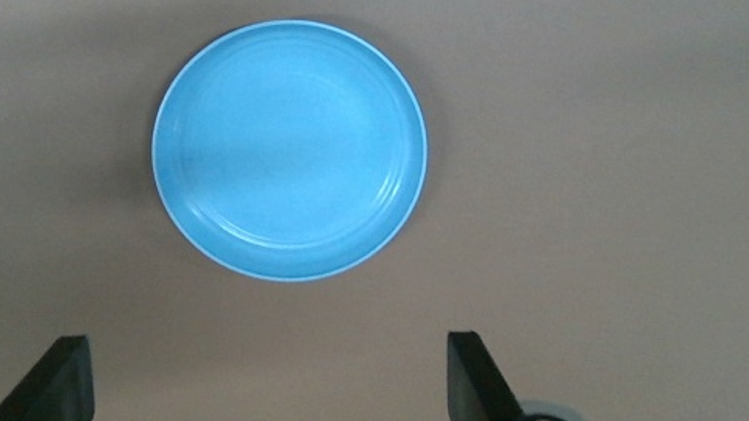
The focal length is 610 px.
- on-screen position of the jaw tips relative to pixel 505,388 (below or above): above
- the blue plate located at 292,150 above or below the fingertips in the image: above
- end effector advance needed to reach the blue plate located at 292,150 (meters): 0.29
